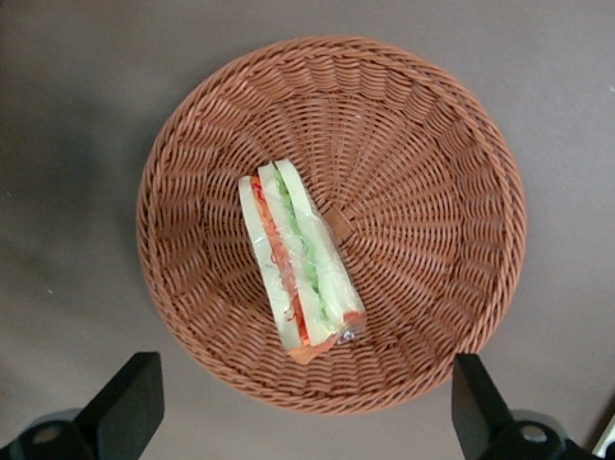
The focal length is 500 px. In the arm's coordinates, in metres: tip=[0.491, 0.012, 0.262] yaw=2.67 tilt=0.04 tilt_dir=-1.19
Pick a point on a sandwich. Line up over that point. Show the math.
Sandwich: pixel (301, 260)
Going straight down, the gripper lands at: (340, 224)
Error right in the picture ≈ -0.024 m
Error up in the picture ≈ -0.011 m
Picture right, in the arm's axes = (cos(yaw), sin(yaw)) = (cos(2.67), sin(2.67)) = (-0.891, 0.454)
Picture up, in the arm's axes = (-sin(yaw), cos(yaw)) = (-0.454, -0.891)
Move = error right × picture right + error up × picture up = -0.024 × (-0.891, 0.454) + (-0.011) × (-0.454, -0.891) = (0.026, -0.001) m
New position = tip + move = (0.491, 0.012) + (0.026, -0.001) = (0.517, 0.011) m
Length of the move = √(0.026² + (-0.001)²) = 0.026 m
Lined up to begin with (within 0.02 m)? 0.026 ≥ 0.02, so no
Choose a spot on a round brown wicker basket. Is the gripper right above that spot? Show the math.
Round brown wicker basket: pixel (447, 144)
Going straight down, the gripper lands at: (340, 224)
Error right in the picture ≈ 0.085 m
Error up in the picture ≈ 0.065 m
Picture right, in the arm's axes = (cos(yaw), sin(yaw)) = (cos(2.67), sin(2.67)) = (-0.891, 0.454)
Picture up, in the arm's axes = (-sin(yaw), cos(yaw)) = (-0.454, -0.891)
Move = error right × picture right + error up × picture up = 0.085 × (-0.891, 0.454) + 0.065 × (-0.454, -0.891) = (-0.105, -0.019) m
New position = tip + move = (0.491, 0.012) + (-0.105, -0.019) = (0.386, -0.007) m
Length of the move = √((-0.105)² + (-0.019)²) = 0.107 m
Lined up (within 0.02 m)? 0.107 ≥ 0.02, so no
